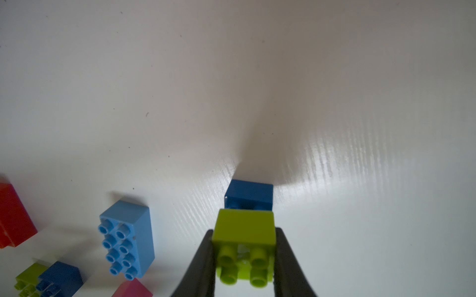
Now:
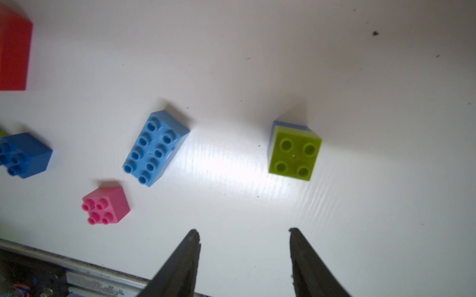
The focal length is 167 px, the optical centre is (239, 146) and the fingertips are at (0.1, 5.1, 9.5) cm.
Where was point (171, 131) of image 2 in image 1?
[123, 224]
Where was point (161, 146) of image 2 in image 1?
[124, 240]
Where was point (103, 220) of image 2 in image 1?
out of view
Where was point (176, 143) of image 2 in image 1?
[133, 232]
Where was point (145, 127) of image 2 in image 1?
[100, 232]
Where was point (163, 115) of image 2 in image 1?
[114, 209]
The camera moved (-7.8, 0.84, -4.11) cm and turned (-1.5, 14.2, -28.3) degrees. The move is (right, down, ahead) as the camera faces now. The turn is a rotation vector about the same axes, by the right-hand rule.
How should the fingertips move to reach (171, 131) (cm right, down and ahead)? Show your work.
In image 1: (123, 224)
Lens distortion: small
Corrected for the turn = (123, 224) rotated by (1.5, -14.2, 28.3) degrees = (18, 147)
Shift in x = 18 - 171 = -153 px
Pixels from centre = 18 - 239 = -221 px
Depth = (focal length * move right - pixels from centre * move ahead) / shift = (167 * (-7.8) - (-221) * (-4.11)) / (-153) = (-1302.6 - 908.31) / (-153) = -2210.91 / (-153) = 14.5 cm
Right of the camera = (x - centre x) * depth / focal length = (171 - 239) * 14.5 / 167 = -5.9 cm
Down from the camera = (y - centre y) * depth / focal length = (131 - 146) * 14.5 / 167 = -1.3 cm
From the fingertips = (right, down, depth) - fingertips = (-5.9, -1.3, 14.5) - (0.1, 5.1, 9.5) = (-6.0, -6.4, 5.0) cm
If I closed now, would that point be between the fingertips? no
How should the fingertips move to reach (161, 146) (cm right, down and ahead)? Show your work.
In image 1: (124, 240)
Lens distortion: small
Corrected for the turn = (124, 240) rotated by (1.5, -14.2, 28.3) degrees = (9, 165)
Shift in x = 9 - 161 = -152 px
Pixels from centre = 9 - 239 = -230 px
Depth = (focal length * move right - pixels from centre * move ahead) / shift = (167 * (-7.8) - (-230) * (-4.11)) / (-152) = (-1302.6 - 945.3) / (-152) = -2247.9 / (-152) = 14.8 cm
Right of the camera = (x - centre x) * depth / focal length = (161 - 239) * 14.8 / 167 = -6.9 cm
Down from the camera = (y - centre y) * depth / focal length = (146 - 146) * 14.8 / 167 = 0.0 cm
From the fingertips = (right, down, depth) - fingertips = (-6.9, 0.0, 14.8) - (0.1, 5.1, 9.5) = (-7.0, -5.1, 5.3) cm
If I closed now, would that point be between the fingertips? no
